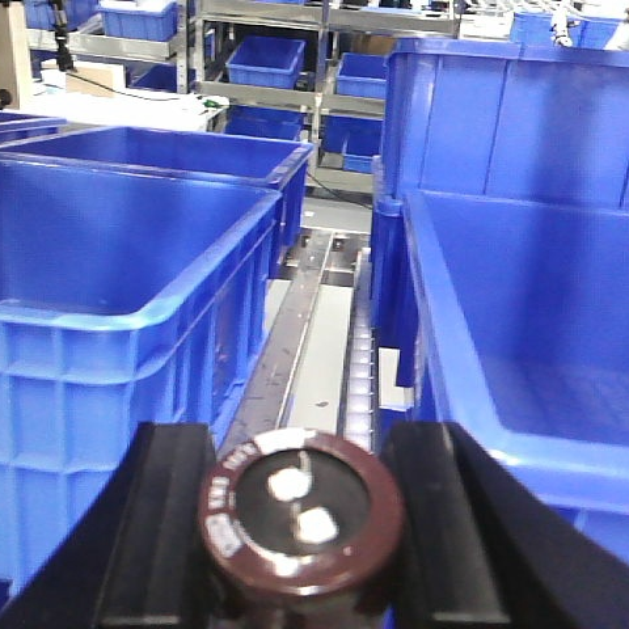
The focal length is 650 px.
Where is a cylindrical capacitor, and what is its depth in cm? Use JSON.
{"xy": [302, 510], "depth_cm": 8.7}
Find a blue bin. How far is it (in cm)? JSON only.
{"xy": [19, 396], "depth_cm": 29.5}
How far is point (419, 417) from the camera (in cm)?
34.0
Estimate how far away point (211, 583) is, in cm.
8.2
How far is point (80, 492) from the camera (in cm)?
31.3
